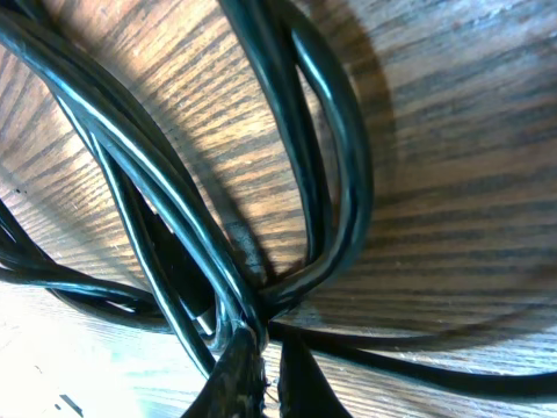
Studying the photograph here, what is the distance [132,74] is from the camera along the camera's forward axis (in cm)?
7.8

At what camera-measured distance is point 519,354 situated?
0.219 ft

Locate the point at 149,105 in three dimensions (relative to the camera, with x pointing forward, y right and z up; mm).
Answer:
(81, -28, 23)

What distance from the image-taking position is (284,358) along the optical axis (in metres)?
0.075

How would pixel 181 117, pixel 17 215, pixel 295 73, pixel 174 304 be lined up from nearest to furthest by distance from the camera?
1. pixel 295 73
2. pixel 181 117
3. pixel 174 304
4. pixel 17 215

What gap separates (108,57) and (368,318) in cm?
8.0

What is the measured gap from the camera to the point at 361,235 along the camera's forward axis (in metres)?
0.066

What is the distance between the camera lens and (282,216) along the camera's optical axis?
0.079 metres

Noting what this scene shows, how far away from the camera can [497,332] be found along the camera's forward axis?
0.067m

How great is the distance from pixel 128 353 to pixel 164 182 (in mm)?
203

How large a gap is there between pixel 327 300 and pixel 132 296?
3.57 inches

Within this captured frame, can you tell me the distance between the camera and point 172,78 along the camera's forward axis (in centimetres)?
7.3

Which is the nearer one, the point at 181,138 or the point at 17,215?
the point at 181,138

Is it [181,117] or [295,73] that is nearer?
[295,73]

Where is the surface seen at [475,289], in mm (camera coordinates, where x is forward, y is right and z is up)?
(64, 33, -14)

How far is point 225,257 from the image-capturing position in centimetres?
8.3

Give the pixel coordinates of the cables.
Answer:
(201, 232)
